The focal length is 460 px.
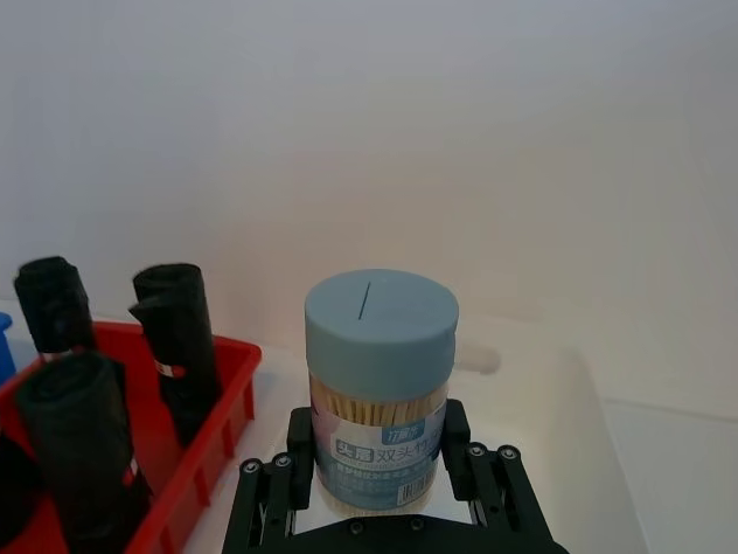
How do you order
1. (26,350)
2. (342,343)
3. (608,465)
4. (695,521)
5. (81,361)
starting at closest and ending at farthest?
(342,343) < (81,361) < (608,465) < (695,521) < (26,350)

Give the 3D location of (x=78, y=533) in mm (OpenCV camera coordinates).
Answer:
(-163, 144, 254)

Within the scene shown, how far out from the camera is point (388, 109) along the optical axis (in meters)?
0.389

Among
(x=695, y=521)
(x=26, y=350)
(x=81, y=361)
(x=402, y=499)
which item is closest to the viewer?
(x=402, y=499)

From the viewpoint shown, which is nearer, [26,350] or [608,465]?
[608,465]

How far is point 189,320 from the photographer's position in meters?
0.329

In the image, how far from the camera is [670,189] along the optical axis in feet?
1.231

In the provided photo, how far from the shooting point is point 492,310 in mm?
458

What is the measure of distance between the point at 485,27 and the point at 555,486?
1.160ft

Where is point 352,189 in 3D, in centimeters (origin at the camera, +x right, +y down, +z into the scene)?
(-1.6, -8.1, 42.8)

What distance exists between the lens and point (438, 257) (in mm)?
443

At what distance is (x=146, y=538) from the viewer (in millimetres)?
253

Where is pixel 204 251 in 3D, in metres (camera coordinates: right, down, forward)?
(-0.175, -0.027, 0.490)

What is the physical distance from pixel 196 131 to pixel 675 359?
0.508 metres

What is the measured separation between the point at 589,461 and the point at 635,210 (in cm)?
21.4

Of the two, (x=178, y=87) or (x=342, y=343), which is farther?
(x=178, y=87)

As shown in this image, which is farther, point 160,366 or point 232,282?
point 232,282

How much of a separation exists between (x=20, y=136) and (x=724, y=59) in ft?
2.054

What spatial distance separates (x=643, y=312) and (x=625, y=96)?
0.198 metres

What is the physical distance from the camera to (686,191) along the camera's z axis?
1.224 feet

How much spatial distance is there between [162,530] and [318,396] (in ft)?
0.728

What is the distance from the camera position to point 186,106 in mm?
421

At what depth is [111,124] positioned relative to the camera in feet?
1.451
